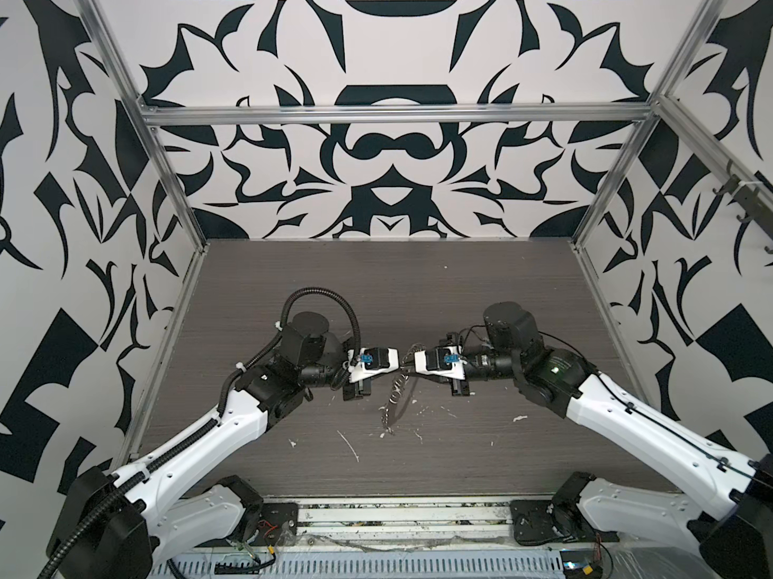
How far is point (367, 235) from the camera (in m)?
1.258
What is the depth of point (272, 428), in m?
0.579
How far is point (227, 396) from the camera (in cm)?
53.9
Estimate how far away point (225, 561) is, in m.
0.738
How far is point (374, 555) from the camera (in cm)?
72.7
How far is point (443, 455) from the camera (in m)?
0.845
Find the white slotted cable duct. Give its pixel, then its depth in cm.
(364, 564), 71.7 cm
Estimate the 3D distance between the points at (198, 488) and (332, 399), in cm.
44.1
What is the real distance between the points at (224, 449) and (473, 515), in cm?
51.6
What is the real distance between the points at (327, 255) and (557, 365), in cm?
80.2
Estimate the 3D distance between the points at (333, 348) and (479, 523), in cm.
48.0
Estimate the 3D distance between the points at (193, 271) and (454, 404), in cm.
85.4
